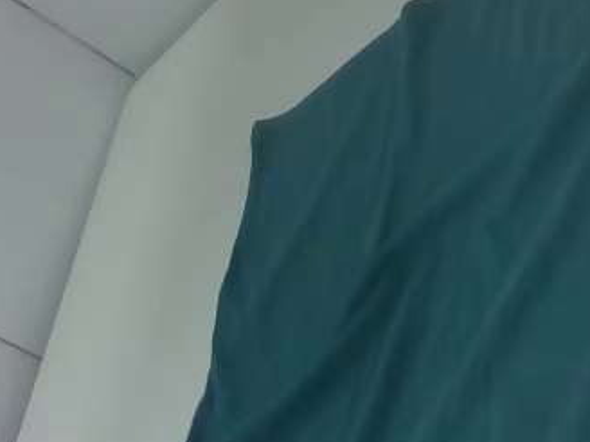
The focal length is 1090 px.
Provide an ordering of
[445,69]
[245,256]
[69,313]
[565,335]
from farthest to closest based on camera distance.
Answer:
[69,313] → [245,256] → [445,69] → [565,335]

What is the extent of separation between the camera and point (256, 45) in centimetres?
100.8

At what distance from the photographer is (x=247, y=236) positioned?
0.802m

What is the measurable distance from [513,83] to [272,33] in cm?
41.6

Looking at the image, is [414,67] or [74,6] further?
[74,6]

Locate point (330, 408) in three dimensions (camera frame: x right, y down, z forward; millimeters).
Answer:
(19, 103, 597)

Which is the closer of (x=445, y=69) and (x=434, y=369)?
(x=434, y=369)

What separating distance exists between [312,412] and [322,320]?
65 millimetres

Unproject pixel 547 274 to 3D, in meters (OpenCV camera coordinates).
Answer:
(0.115, 0.024, 0.504)

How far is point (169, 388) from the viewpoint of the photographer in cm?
79.4

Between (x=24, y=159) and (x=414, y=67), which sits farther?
(x=24, y=159)

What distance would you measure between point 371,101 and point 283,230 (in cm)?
10.7

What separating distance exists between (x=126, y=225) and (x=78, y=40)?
30.6 centimetres

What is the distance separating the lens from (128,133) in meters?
1.217

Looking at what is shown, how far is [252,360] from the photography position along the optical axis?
69.6 cm

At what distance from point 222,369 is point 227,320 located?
4.5 cm

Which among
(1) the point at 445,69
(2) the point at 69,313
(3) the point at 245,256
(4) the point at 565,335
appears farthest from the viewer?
(2) the point at 69,313

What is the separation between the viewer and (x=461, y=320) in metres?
0.542

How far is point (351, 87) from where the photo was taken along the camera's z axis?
782mm

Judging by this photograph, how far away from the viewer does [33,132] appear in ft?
3.918

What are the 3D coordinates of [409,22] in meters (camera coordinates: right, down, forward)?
(0.075, -0.131, 0.731)

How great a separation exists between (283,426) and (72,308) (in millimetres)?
514

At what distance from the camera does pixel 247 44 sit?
3.382ft
